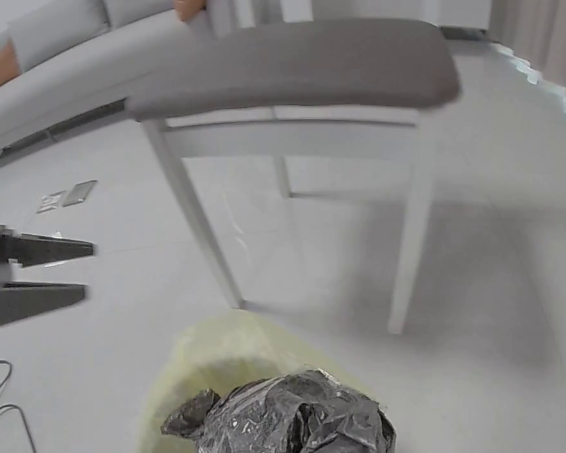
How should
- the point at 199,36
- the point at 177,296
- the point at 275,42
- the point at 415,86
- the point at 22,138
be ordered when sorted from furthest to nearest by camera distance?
the point at 22,138 → the point at 199,36 → the point at 177,296 → the point at 275,42 → the point at 415,86

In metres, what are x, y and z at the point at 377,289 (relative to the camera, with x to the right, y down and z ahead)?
(0.193, 0.124, 0.659)

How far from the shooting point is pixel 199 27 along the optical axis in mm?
1402

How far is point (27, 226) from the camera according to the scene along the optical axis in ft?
3.947

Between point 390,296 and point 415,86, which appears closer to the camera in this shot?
point 415,86

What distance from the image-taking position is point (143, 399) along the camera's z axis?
1.835 ft

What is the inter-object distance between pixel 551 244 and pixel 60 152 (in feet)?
7.144

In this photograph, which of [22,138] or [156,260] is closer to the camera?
[156,260]

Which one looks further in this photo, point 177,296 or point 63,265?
point 63,265

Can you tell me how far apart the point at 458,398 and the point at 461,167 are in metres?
0.706

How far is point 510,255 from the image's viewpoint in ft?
2.207

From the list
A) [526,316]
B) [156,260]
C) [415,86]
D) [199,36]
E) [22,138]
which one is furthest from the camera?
[22,138]

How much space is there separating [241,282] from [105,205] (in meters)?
0.687

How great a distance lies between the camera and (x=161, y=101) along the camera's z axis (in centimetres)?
38.0

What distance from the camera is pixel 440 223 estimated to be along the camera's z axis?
777mm

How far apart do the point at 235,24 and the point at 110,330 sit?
4.286 feet

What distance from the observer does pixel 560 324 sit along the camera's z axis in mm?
523

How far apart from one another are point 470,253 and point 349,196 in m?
0.346

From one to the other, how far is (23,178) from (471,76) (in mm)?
2356

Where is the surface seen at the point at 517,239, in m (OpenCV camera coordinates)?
(0.559, 0.001, 0.703)

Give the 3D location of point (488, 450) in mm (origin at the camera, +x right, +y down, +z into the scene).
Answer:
(331, 331, 386)

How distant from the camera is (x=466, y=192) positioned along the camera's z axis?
85.0 cm

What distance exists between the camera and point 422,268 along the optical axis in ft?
2.247
